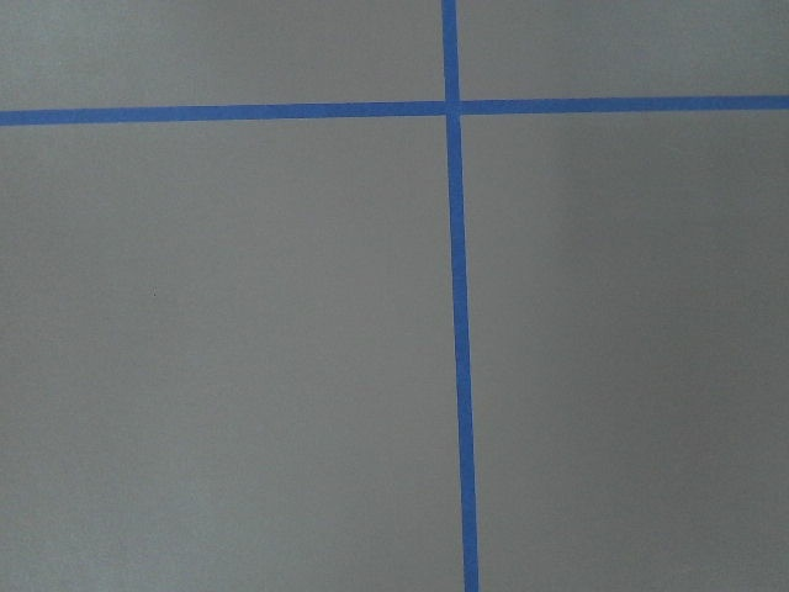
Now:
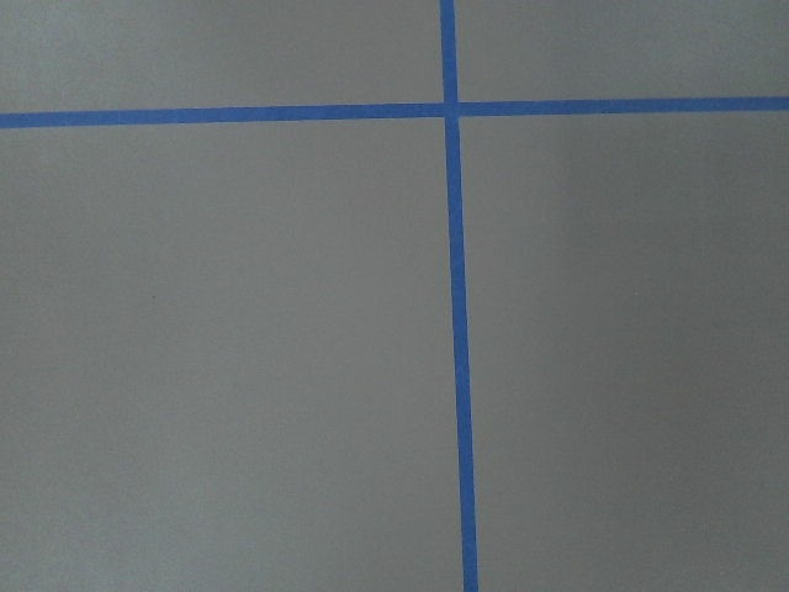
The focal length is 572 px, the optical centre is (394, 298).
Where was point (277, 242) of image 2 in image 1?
[279, 240]
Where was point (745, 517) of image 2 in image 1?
[745, 515]
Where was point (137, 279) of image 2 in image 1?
[138, 277]
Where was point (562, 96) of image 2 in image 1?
[564, 95]
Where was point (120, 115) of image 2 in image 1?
[120, 112]
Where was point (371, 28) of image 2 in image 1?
[373, 26]
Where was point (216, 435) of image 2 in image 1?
[217, 434]
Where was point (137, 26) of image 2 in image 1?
[138, 23]
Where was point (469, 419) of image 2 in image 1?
[470, 418]
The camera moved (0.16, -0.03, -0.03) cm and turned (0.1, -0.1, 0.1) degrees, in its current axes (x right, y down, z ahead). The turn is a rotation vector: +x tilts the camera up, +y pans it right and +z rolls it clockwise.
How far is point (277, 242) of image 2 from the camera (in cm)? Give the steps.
Match in image 1: (279, 240)
Lens distortion: small
Corrected for the turn = (279, 240) rotated by (-0.1, 0.1, -0.1) degrees = (280, 241)
Shift in x = 280 - 277 = 3 px, too small to triangulate
Depth ≈ 39.7 cm
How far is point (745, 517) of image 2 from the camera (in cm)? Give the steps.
Match in image 1: (745, 515)
Lens distortion: small
Corrected for the turn = (745, 515) rotated by (-0.1, 0.1, -0.1) degrees = (747, 516)
Shift in x = 747 - 745 = 2 px, too small to triangulate
Depth ≈ 40.8 cm
